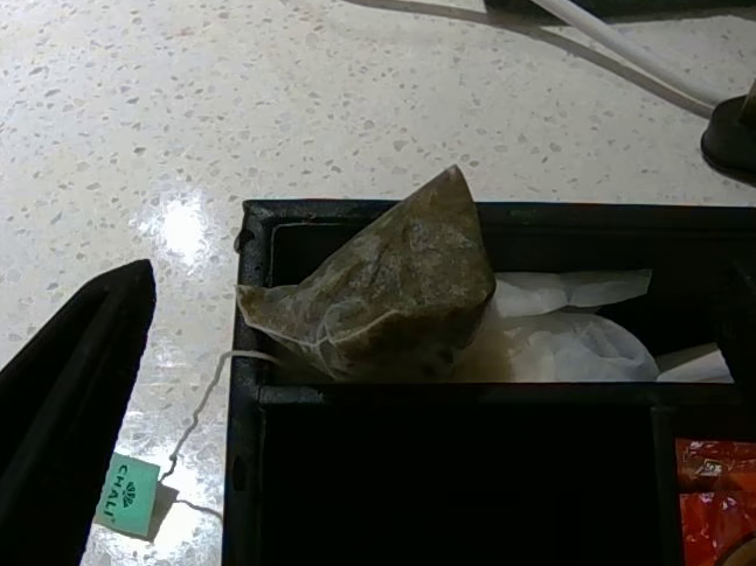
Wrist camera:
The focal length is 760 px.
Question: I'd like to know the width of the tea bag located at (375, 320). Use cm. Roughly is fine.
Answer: 4 cm.

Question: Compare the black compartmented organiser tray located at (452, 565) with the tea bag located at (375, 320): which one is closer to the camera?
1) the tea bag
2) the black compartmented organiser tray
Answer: 1

